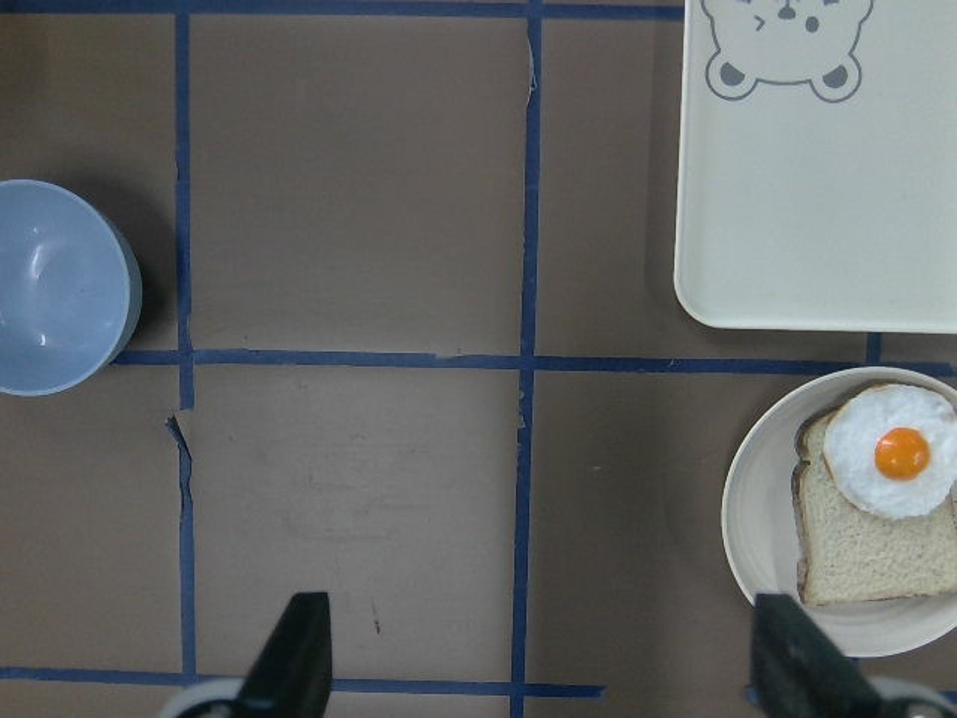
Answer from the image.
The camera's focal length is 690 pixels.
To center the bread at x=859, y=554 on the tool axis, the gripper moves 24.1 cm right and 10.8 cm down.
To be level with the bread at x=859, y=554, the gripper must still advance 30.1 cm.
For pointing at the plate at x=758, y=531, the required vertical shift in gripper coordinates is down.
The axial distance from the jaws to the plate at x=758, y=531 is 31.6 cm.
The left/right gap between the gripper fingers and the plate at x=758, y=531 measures 17.8 cm right.
